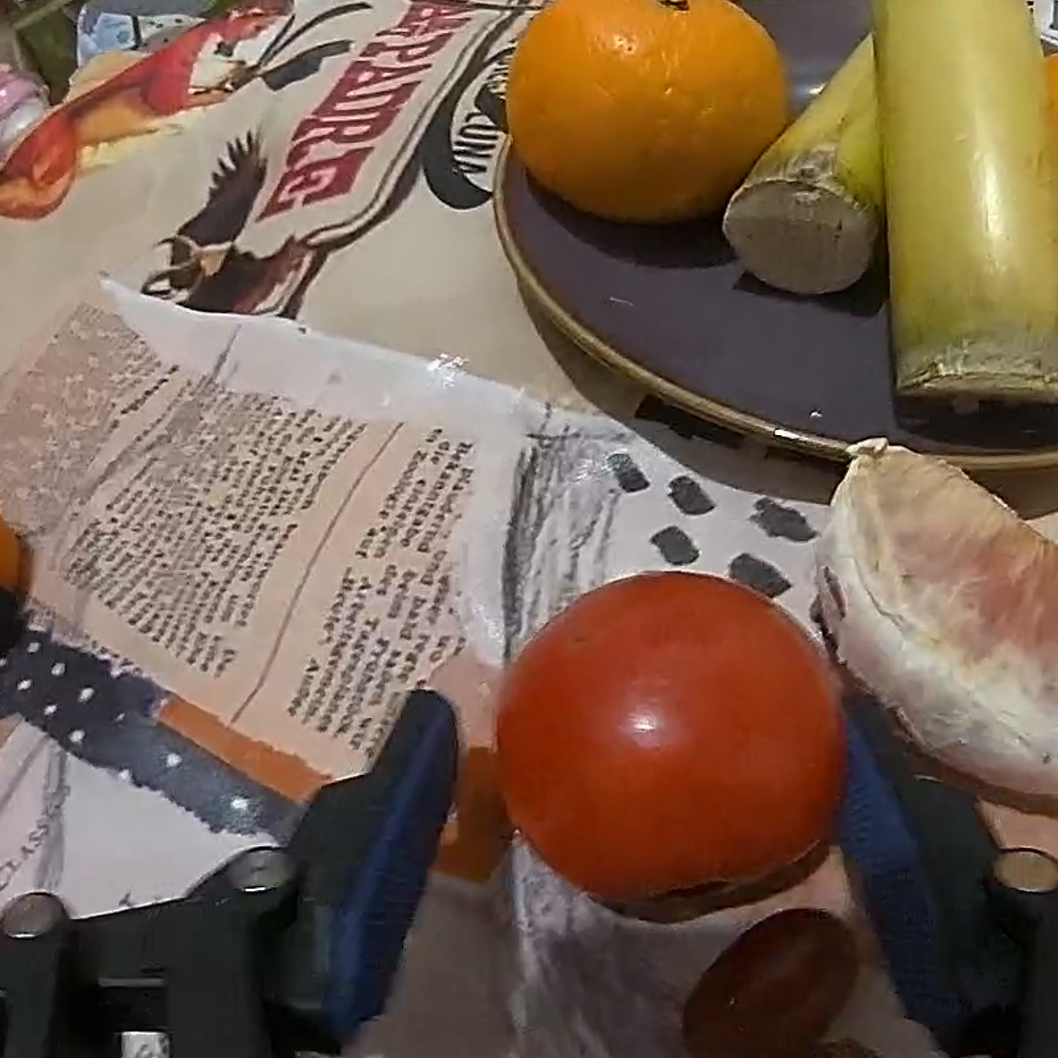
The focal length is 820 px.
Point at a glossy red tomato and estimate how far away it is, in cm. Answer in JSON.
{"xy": [671, 728], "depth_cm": 9.4}
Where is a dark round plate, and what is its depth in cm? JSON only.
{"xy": [663, 304], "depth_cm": 17.4}
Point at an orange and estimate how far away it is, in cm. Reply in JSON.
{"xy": [642, 89], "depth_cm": 15.4}
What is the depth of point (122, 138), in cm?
26.2
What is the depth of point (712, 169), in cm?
16.5
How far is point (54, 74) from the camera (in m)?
1.080
